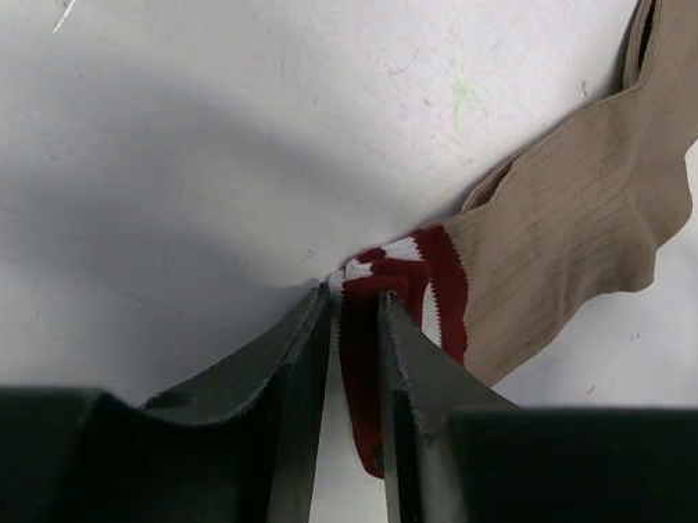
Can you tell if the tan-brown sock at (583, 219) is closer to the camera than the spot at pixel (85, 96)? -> Nope.
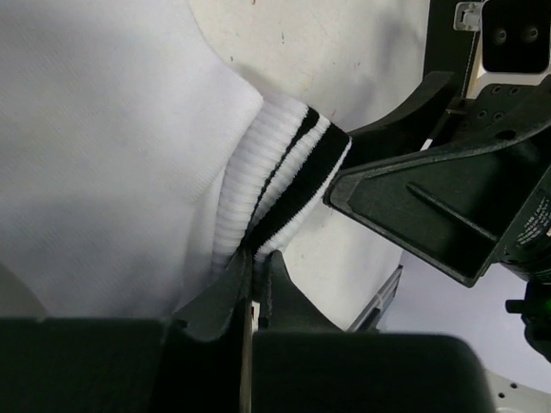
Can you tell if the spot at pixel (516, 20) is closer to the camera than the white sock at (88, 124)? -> Nope.
